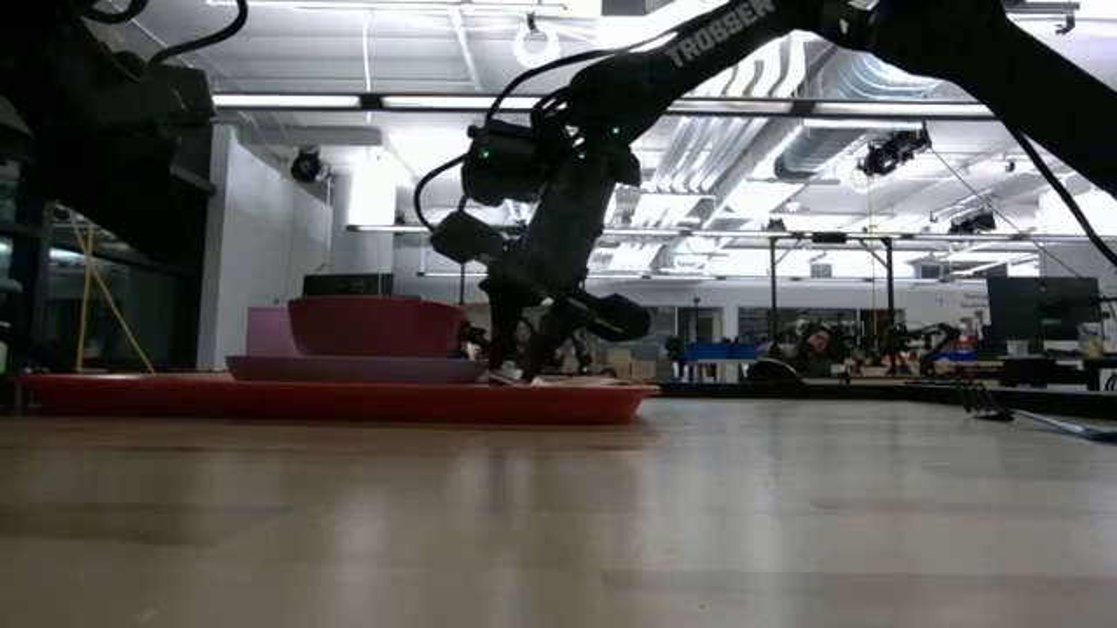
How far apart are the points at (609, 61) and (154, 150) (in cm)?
33.7
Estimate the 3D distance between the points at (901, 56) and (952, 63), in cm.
4.0
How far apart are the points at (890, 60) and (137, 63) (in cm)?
56.6
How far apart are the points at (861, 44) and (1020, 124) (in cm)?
13.7
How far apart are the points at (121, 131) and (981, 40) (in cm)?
57.6
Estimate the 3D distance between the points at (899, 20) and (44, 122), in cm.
58.2
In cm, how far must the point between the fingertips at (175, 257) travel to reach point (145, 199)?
5.3
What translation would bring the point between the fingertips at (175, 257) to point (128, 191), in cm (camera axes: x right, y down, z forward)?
0.3, -3.8, -4.9
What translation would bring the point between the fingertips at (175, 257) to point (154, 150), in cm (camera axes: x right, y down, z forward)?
1.6, -6.5, -4.4
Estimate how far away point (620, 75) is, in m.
0.467
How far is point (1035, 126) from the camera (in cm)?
41.4
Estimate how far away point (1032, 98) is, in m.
0.397
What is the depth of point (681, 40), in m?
0.469
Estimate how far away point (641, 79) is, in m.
0.463
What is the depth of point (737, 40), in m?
0.457
